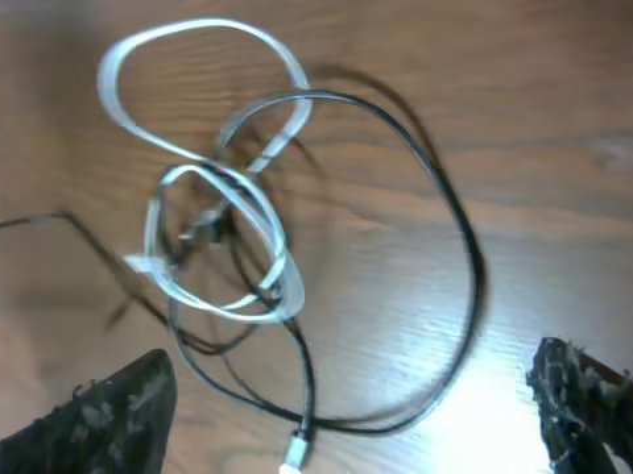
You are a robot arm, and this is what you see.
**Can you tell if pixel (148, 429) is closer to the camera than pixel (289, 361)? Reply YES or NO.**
YES.

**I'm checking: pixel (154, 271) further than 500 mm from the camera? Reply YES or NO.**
NO.

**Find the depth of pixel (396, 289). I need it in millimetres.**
256

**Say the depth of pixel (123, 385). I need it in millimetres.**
79

